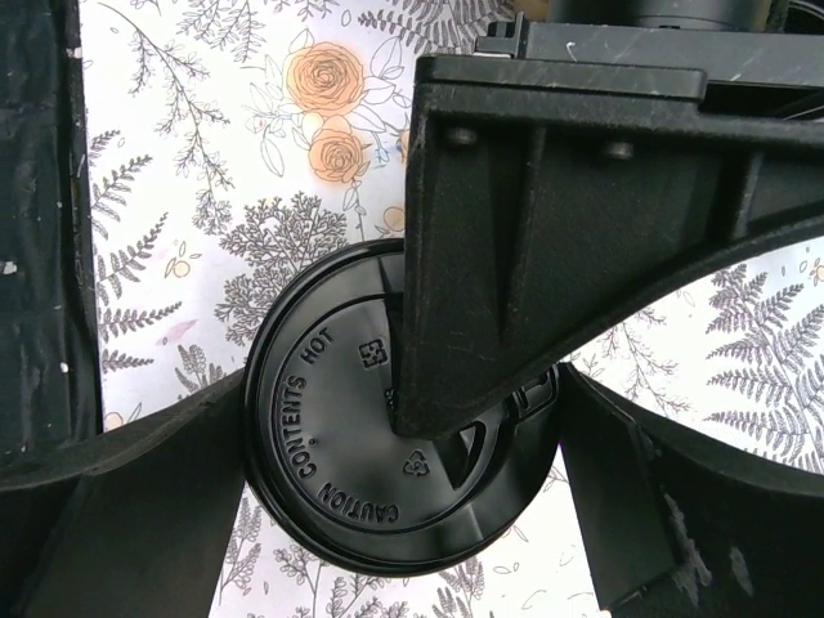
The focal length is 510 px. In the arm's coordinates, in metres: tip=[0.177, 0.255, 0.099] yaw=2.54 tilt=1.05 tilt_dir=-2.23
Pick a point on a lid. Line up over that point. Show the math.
Lid: pixel (381, 502)
Spot straight below the gripper: (407, 379)
Error right in the picture ≈ -0.008 m
Error up in the picture ≈ -0.032 m
Picture right, in the arm's axes = (cos(yaw), sin(yaw)) = (cos(2.54), sin(2.54)) = (-0.824, 0.566)
Picture up, in the arm's axes = (-sin(yaw), cos(yaw)) = (-0.566, -0.824)
Move = error right × picture right + error up × picture up = -0.008 × (-0.824, 0.566) + (-0.032) × (-0.566, -0.824) = (0.025, 0.022) m
Target = tip + move = (0.177, 0.255) + (0.025, 0.022) = (0.202, 0.277) m
Distance to move = √(0.025² + 0.022²) = 0.033 m
Lined up before moving (within 0.02 m)? 0.033 ≥ 0.02, so no
